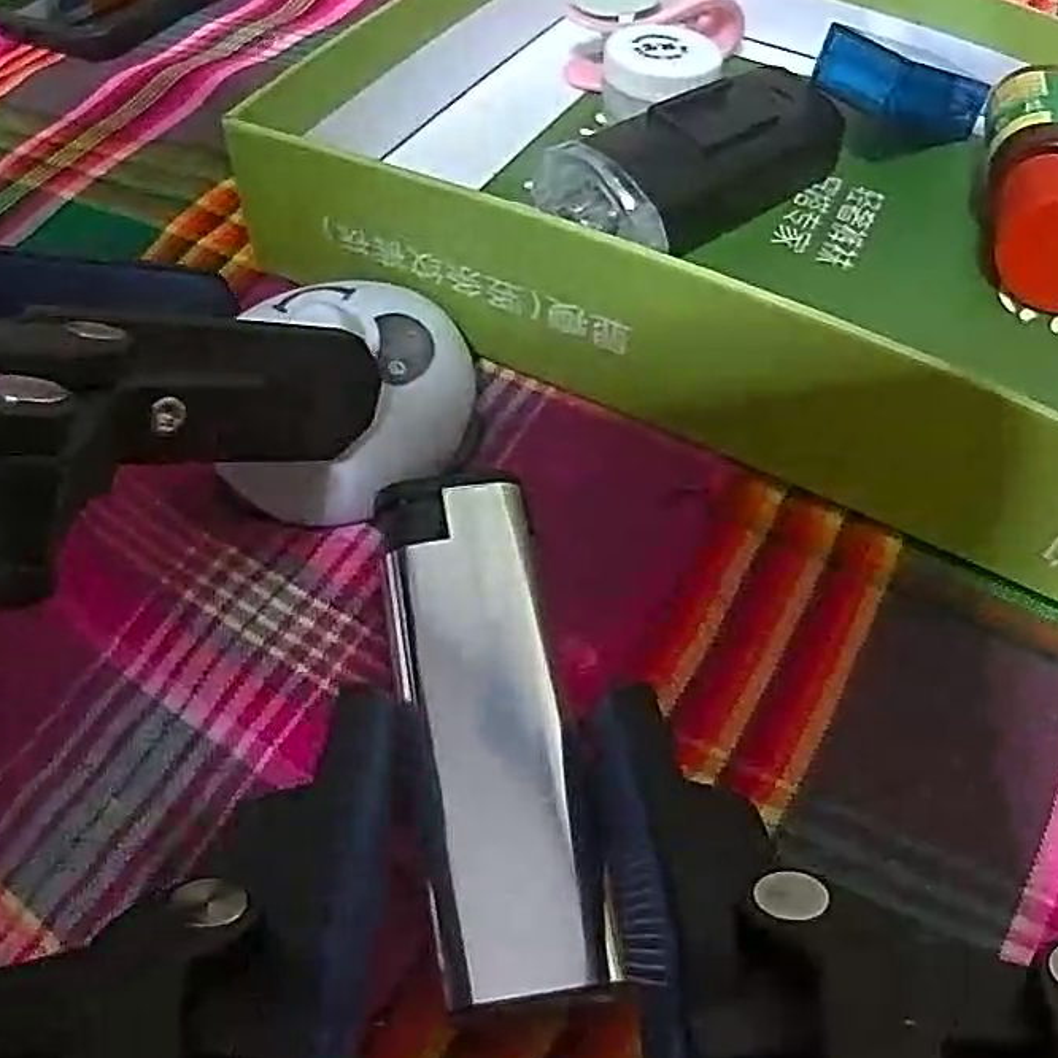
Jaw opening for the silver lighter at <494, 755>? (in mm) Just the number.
17
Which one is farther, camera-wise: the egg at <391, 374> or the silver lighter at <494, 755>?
egg
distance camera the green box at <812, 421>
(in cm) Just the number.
13.6
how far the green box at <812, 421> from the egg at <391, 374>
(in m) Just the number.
0.063
